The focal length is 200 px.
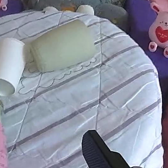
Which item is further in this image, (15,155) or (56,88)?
(56,88)

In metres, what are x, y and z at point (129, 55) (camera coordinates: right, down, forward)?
(0.095, -0.057, 0.392)

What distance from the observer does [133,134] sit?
0.266 m

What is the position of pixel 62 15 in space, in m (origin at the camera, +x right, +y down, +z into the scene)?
(-0.053, -0.192, 0.527)

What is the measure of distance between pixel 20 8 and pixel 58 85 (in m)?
0.887

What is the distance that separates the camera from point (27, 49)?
340mm

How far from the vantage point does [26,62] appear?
341 mm

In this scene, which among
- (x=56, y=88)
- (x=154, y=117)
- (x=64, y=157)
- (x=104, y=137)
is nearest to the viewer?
(x=64, y=157)

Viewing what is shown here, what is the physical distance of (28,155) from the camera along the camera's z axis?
0.238 m

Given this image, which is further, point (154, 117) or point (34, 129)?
point (154, 117)

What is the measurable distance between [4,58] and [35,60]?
54mm

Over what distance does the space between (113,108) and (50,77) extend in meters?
0.130

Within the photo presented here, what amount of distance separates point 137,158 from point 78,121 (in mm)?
101

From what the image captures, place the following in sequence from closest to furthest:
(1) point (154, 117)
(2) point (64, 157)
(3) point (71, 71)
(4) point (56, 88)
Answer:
1. (2) point (64, 157)
2. (1) point (154, 117)
3. (4) point (56, 88)
4. (3) point (71, 71)

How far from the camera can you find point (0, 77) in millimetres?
290

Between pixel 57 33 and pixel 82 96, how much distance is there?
11.8 cm

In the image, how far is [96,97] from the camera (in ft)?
1.027

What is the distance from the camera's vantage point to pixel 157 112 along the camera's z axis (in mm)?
310

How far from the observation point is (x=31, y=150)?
0.245 metres

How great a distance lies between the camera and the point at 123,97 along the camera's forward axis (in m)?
0.312

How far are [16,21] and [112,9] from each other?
54.6 cm

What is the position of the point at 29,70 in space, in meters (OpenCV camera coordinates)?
(-0.103, -0.027, 0.365)
